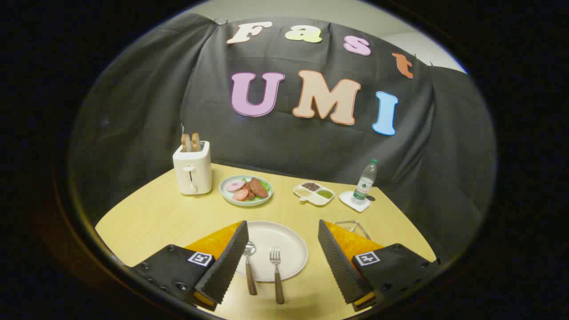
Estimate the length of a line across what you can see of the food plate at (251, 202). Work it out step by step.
Real span ~ 21.3 cm
Edge pixels: (219, 190), (273, 190)
Span in the image = 273 - 219 = 54 px
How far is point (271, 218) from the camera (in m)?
0.428
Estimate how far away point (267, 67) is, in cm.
63.2
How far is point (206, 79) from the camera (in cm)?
65.7
